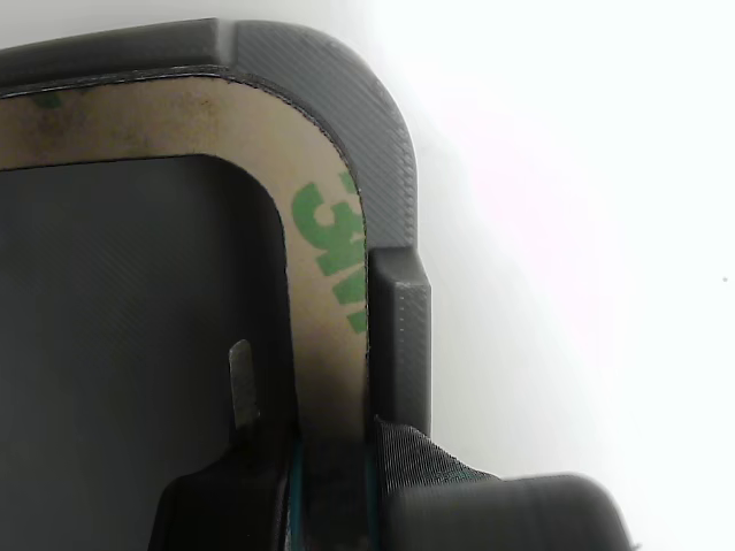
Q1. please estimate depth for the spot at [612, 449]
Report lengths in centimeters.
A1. approx. 21.9 centimeters

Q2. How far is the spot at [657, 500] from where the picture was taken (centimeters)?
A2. approx. 22.7 centimeters

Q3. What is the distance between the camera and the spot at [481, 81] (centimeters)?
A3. approx. 18.5 centimeters

